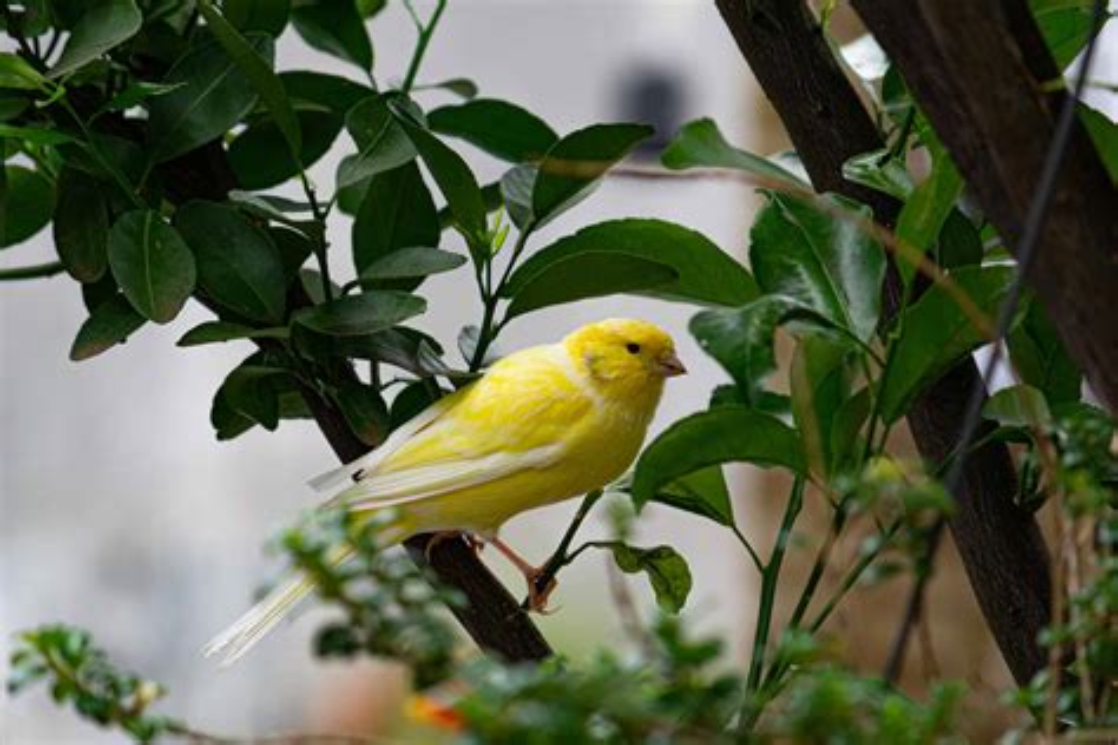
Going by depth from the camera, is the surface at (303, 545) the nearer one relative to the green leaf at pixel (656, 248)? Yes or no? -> Yes.
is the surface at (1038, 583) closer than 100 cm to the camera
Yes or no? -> Yes.
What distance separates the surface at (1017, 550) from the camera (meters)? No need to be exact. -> About 0.64 m.
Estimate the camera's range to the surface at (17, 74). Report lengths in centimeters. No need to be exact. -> About 63 cm.
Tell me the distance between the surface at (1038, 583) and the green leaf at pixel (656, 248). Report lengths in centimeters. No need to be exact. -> About 12 cm.
